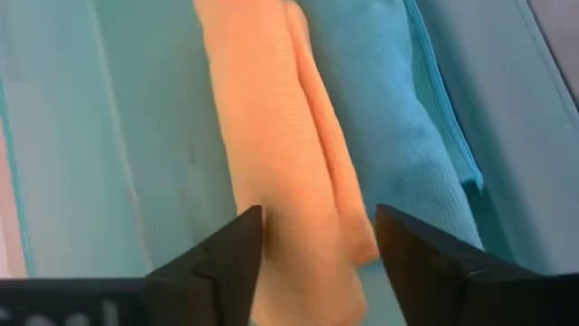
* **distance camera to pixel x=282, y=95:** 114 millimeters
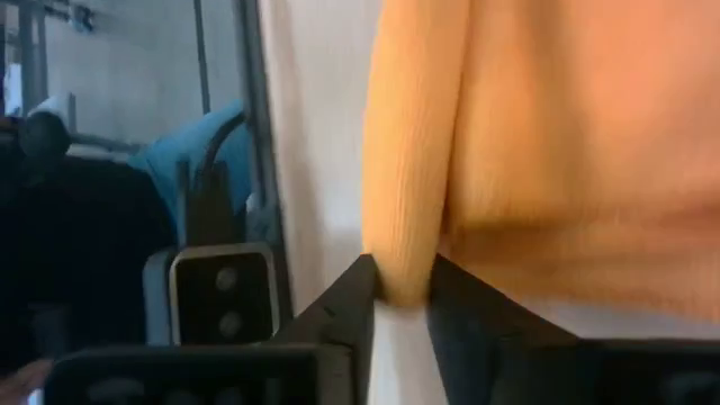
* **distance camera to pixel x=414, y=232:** 89 millimeters
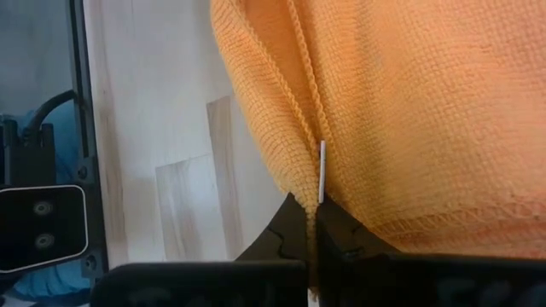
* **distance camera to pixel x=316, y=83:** 105 millimeters
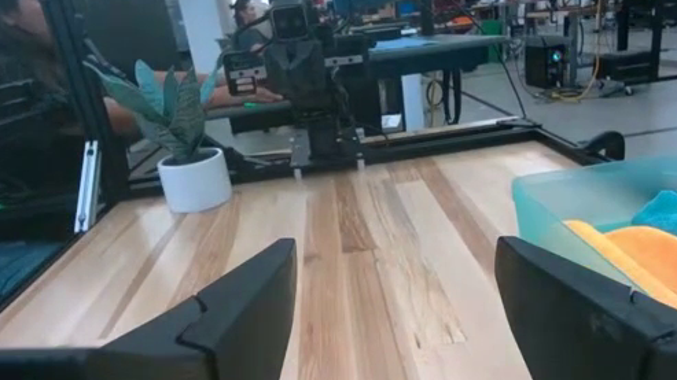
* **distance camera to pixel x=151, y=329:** 63 millimeters
